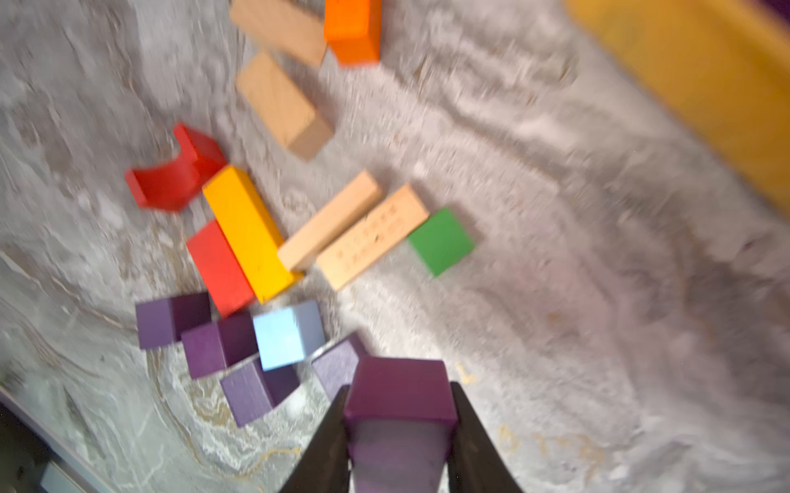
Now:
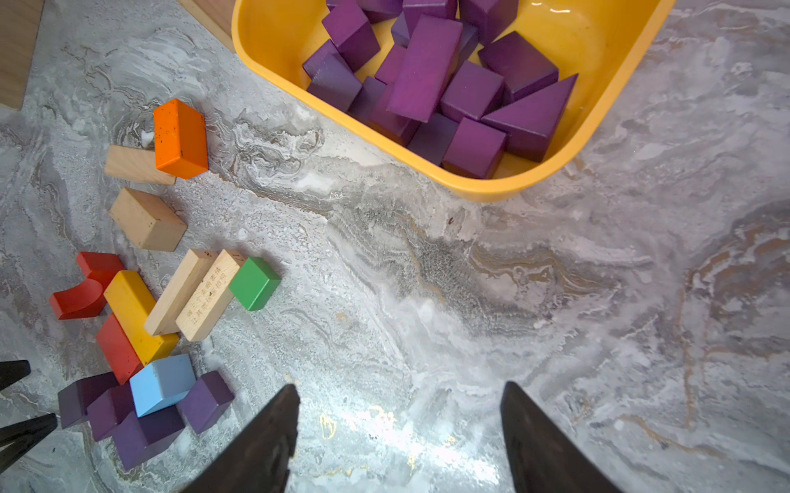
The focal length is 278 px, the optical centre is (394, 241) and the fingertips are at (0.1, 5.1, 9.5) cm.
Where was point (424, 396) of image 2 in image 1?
[652, 443]
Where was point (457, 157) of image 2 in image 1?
out of view
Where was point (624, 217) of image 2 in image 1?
out of view
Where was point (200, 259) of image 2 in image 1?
[376, 189]
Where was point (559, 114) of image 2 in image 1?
out of view
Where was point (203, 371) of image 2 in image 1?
[336, 327]
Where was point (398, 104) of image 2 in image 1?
out of view
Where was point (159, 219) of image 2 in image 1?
[315, 113]
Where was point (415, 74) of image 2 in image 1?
out of view
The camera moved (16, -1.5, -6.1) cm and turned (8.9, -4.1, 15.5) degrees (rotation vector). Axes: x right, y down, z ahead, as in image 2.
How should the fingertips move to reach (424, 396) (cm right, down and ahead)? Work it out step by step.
Match in image 1: (652, 443)
Lens distortion: small
With the camera's turn undone = (652, 443) rotated by (-8.9, 4.1, -15.5) degrees = (791, 438)
Shift in x = 791 - 424 = 367 px
Pixels from centre = 791 - 394 = 397 px
Depth = (focal length · move right - pixels from centre · move ahead) / shift = (278 · 16 - 397 · (-6.1)) / 367 = (4448 - (-2421.7)) / 367 = 6869.7 / 367 = 18.7 cm
Right of the camera ≈ 2.0 cm
Down from the camera ≈ 9.7 cm
Offset = (right, down, depth) - fingertips = (2.0, 9.7, 18.7) - (0.1, 5.1, 9.5) = (1.9, 4.6, 9.2) cm
Would closing now pinch that exact spot? no
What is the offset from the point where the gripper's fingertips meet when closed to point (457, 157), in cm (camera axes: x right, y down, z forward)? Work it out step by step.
Match in image 1: out of view, so can't triangulate
Depth ≈ 17.2 cm
Right of the camera ≈ 3.9 cm
Down from the camera ≈ -4.8 cm
Offset = (right, down, depth) - fingertips = (3.9, -4.8, 17.2) - (0.1, 5.1, 9.5) = (3.8, -9.9, 7.7) cm
Would closing now pinch that exact spot? no
